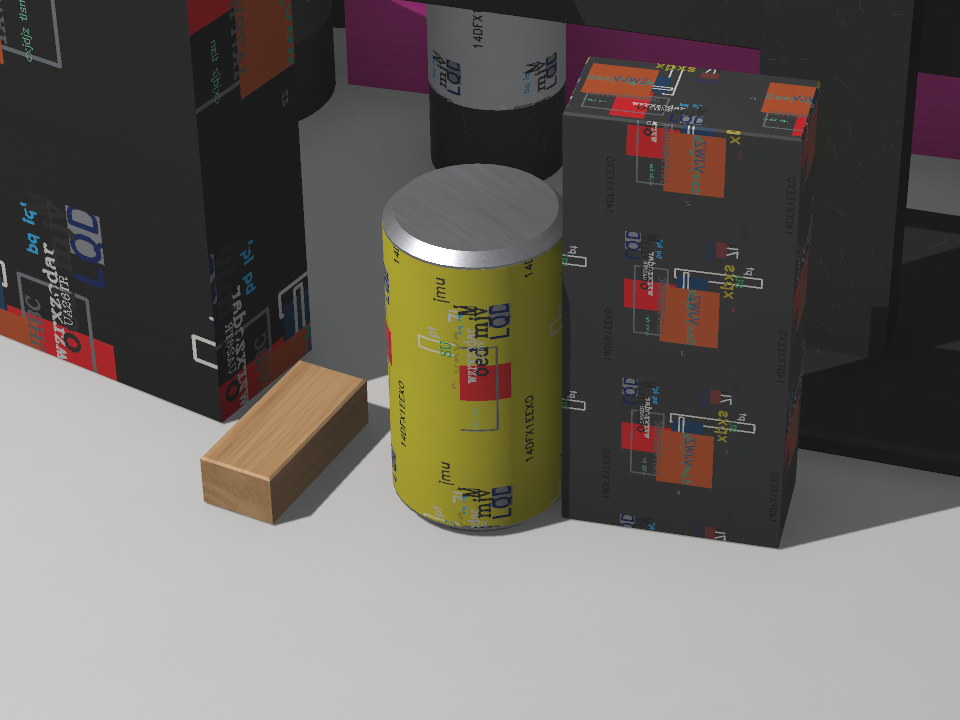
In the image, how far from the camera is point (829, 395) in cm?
107.2

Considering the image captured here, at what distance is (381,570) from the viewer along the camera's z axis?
3.297ft

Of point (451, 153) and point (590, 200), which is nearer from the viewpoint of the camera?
point (590, 200)

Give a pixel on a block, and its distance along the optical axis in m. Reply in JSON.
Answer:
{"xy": [284, 441], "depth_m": 1.033}

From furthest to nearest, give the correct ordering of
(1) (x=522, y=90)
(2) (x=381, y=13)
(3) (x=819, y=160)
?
(2) (x=381, y=13)
(1) (x=522, y=90)
(3) (x=819, y=160)

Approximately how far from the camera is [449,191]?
3.230 ft

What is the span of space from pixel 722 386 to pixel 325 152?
0.327 m

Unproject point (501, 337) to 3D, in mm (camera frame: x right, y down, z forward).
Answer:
(7, -8, 969)

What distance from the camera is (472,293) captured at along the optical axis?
3.141 ft

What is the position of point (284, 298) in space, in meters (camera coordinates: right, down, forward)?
(-0.076, -0.024, 1.089)

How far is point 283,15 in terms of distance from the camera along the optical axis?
40.45 inches

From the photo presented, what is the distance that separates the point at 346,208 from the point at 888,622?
0.343m

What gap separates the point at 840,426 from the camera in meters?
1.055

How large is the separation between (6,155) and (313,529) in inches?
7.52

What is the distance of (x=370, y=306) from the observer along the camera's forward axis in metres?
1.145

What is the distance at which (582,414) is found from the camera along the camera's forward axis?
3.275 ft

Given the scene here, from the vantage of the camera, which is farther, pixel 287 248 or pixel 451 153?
pixel 451 153

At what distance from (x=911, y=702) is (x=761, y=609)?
0.223 ft
